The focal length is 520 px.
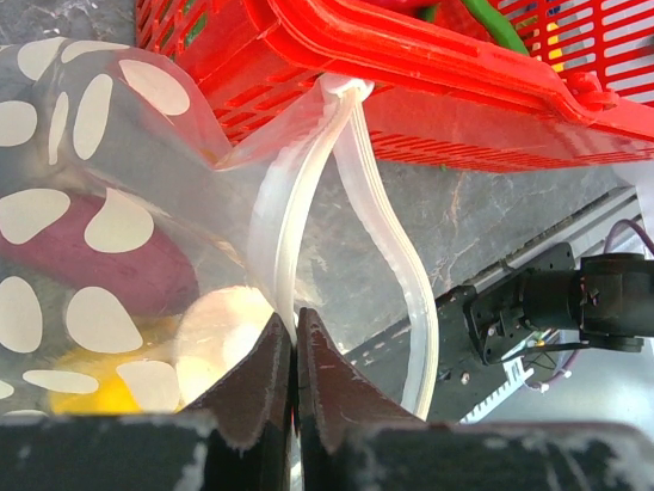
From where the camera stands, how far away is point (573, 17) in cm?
49.9

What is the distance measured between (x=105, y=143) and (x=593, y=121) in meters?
0.18

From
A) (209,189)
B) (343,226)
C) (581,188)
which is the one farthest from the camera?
(581,188)

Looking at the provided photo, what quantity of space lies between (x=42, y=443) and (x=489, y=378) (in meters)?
0.55

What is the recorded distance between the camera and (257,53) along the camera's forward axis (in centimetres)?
17.3

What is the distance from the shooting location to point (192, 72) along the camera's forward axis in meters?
0.22

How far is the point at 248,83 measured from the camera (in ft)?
0.65

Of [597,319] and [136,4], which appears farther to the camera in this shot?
[597,319]

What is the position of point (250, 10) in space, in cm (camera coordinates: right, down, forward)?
(-2.1, -6.5, 14.2)

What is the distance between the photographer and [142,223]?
0.18 m

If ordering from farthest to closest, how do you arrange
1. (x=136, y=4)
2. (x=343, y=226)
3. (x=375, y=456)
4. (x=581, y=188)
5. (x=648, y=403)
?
(x=648, y=403) > (x=581, y=188) > (x=343, y=226) > (x=136, y=4) > (x=375, y=456)

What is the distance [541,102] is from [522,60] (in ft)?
0.08

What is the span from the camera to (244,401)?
0.08 m

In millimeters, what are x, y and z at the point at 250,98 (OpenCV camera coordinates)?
(-32, -61, 213)

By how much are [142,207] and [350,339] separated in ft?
0.93

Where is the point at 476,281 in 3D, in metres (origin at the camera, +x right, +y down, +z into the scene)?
(0.152, 0.037, 0.536)

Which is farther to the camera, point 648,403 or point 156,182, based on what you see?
point 648,403

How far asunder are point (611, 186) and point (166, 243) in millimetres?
701

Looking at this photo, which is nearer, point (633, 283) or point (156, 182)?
point (156, 182)

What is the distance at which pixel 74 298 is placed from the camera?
7.06 inches

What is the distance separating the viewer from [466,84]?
174mm

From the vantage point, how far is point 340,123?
6.06 inches

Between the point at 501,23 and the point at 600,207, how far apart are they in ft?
1.06
